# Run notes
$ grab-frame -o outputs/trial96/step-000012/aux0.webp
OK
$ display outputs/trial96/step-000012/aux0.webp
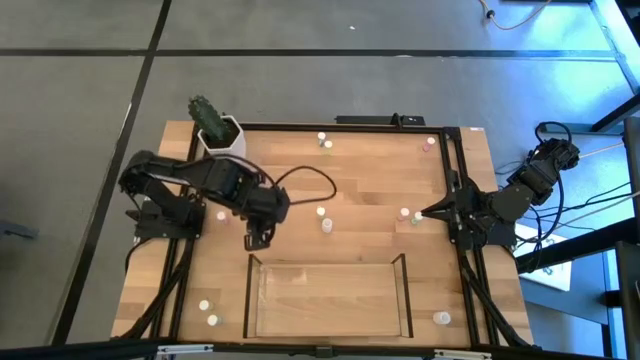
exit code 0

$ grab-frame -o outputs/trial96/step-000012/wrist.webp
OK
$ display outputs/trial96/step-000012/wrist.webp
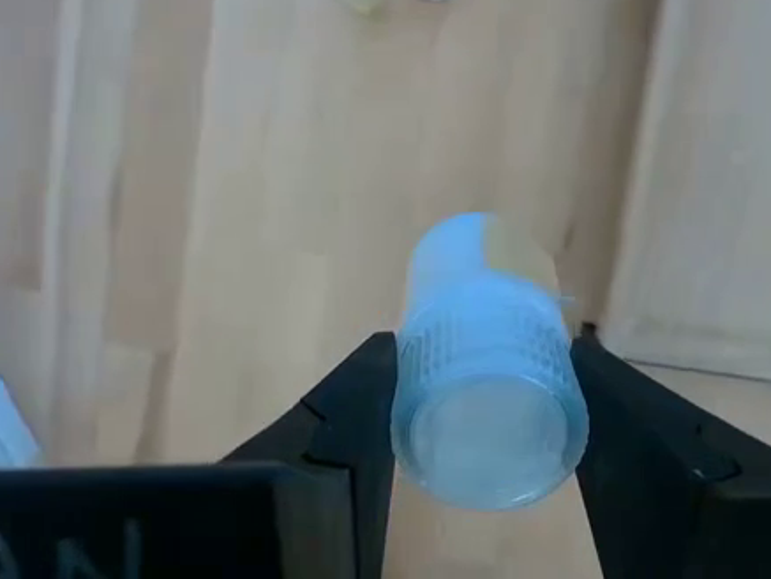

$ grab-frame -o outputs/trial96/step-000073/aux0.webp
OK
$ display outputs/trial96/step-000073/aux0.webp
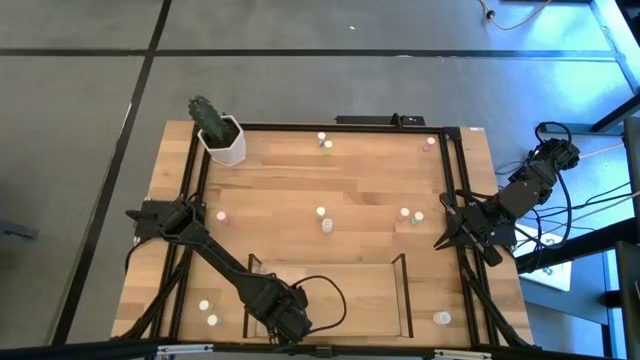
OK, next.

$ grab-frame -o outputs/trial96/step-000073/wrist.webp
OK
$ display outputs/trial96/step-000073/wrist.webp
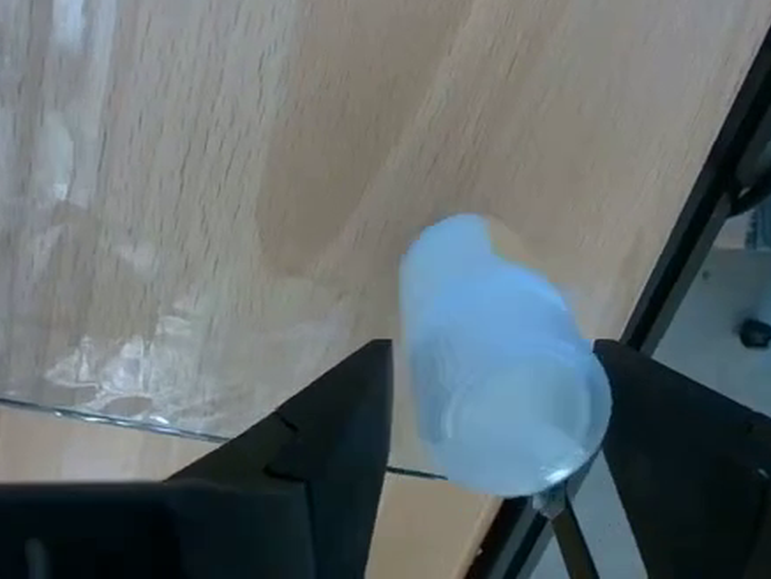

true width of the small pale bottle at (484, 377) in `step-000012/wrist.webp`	2.8 cm
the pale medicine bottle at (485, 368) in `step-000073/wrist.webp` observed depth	9.2 cm
